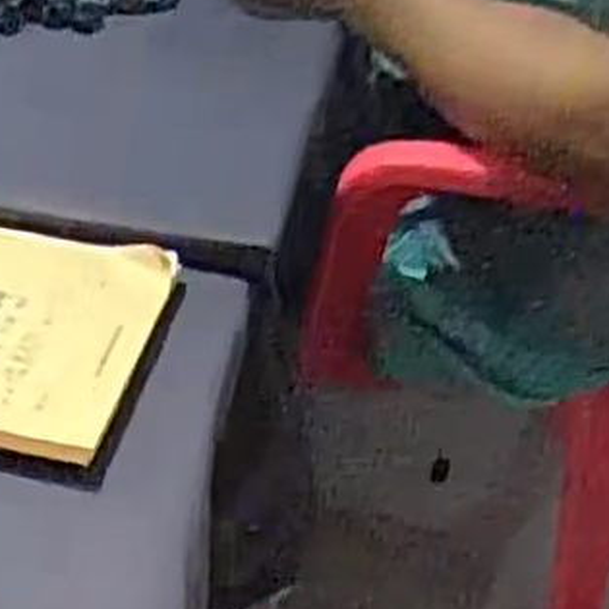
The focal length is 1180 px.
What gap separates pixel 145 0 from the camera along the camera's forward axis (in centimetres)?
78.9

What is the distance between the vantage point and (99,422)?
0.513 m

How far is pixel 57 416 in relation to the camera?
509mm

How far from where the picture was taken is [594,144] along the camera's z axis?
66.3 centimetres

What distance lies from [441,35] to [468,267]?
15.0 cm

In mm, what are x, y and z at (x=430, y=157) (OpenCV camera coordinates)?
(73, -86, 741)

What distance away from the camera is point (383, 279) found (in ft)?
2.711

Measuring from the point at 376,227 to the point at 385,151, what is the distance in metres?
0.071

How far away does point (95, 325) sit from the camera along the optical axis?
1.832 feet

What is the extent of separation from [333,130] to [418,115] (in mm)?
57

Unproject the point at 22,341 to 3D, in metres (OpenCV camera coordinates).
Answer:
(-0.132, 0.017, 0.545)

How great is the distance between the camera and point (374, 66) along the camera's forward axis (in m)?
0.810

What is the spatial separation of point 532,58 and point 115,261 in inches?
12.90

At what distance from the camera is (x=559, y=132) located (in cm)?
67.6

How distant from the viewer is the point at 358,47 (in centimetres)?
79.7

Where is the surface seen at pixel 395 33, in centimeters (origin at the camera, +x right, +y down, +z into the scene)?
(5.5, -17.0, 79.5)
